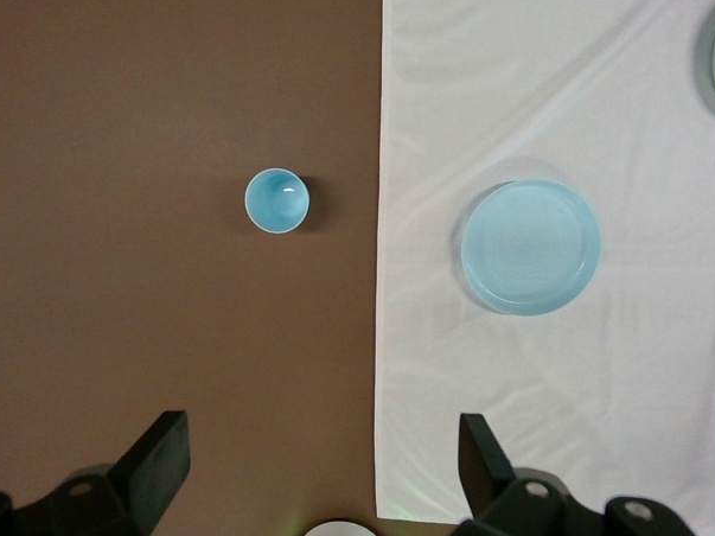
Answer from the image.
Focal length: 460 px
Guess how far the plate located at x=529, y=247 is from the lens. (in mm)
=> 620mm
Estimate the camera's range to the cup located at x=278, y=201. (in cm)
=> 62.3cm
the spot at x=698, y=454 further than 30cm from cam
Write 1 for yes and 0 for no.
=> 1
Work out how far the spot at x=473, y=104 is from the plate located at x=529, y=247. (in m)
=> 0.202m
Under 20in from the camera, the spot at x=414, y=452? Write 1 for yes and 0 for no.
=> 0
